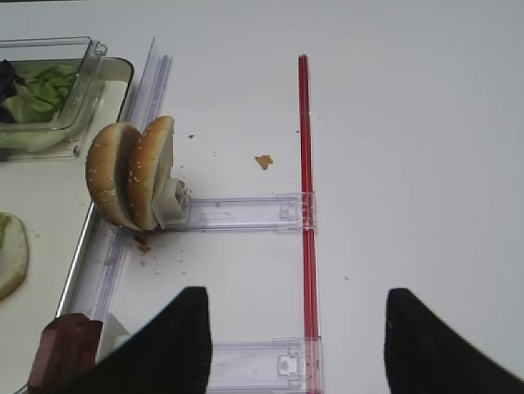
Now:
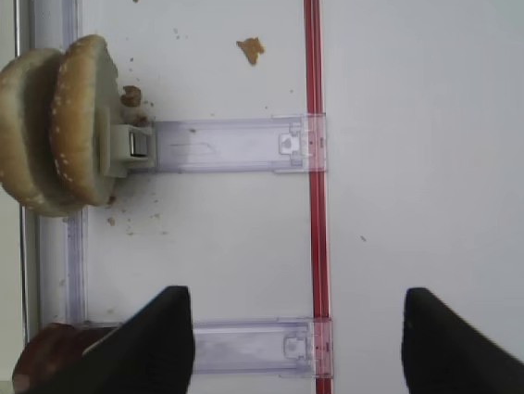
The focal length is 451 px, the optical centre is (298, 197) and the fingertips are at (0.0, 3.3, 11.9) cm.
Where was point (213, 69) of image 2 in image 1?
[236, 171]
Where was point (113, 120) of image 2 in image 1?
[167, 176]
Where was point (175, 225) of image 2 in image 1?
[194, 268]
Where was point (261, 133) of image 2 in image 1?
[267, 205]
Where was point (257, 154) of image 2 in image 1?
[264, 218]
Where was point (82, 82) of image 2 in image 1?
[156, 138]
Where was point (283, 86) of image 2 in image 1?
[285, 181]
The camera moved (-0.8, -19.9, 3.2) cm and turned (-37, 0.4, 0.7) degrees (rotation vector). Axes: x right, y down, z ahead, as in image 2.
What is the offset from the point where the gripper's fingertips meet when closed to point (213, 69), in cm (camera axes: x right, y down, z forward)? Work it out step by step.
Same point in image 1: (236, 171)
Lens distortion: small
Without the rotation = (236, 171) rotated by (37, -0.4, -0.7) degrees = (210, -185)
Disparity in y = -185 - 69 = -254 px
Pixels from centre = -185 - 197 = -382 px
Depth = (focal length × move down - pixels from centre × move ahead) / disparity = (451 × (-19.9) - (-382) × 3.2) / (-254) = (-8974.9 - (-1222.4)) / (-254) = -7752.5 / (-254) = 30.5 cm
Right of the camera = (x - centre x) × depth / focal length = (213 - 298) × 30.5 / 451 = -5.7 cm
Down from the camera = (y - centre y) × depth / focal length = (69 - 197) × 30.5 / 451 = -8.7 cm
From the fingertips = (right, down, depth) - fingertips = (-5.7, -8.7, 30.5) - (0.0, 3.3, 11.9) = (-5.7, -12.0, 18.6) cm
Between the fingers? no
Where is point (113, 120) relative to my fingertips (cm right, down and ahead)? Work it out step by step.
Same point in image 1: (167, 176)
Lens distortion: small
Without the rotation = (167, 176) rotated by (37, -0.4, -0.7) degrees = (122, -175)
Disparity in y = -175 - 120 = -295 px
Pixels from centre = -175 - 197 = -372 px
Depth = (focal length × move down - pixels from centre × move ahead) / disparity = (451 × (-19.9) - (-372) × 3.2) / (-295) = (-8974.9 - (-1190.4)) / (-295) = -7784.5 / (-295) = 26.4 cm
Right of the camera = (x - centre x) × depth / focal length = (113 - 298) × 26.4 / 451 = -10.8 cm
Down from the camera = (y - centre y) × depth / focal length = (120 - 197) × 26.4 / 451 = -4.5 cm
From the fingertips = (right, down, depth) - fingertips = (-10.8, -4.5, 26.4) - (0.0, 3.3, 11.9) = (-10.8, -7.8, 14.5) cm
Between the fingers? no
